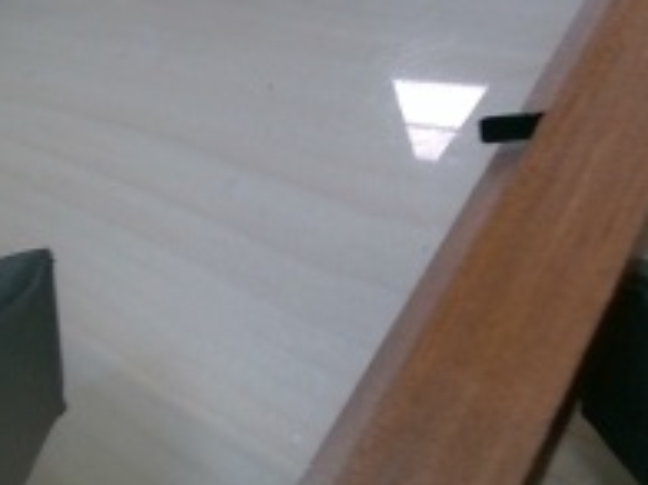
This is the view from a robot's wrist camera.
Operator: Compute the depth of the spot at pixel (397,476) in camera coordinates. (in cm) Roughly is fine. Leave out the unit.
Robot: 8
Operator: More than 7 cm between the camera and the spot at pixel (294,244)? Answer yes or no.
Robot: yes
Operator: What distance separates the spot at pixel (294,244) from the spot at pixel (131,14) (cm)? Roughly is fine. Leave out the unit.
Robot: 10
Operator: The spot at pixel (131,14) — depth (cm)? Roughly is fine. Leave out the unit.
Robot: 21
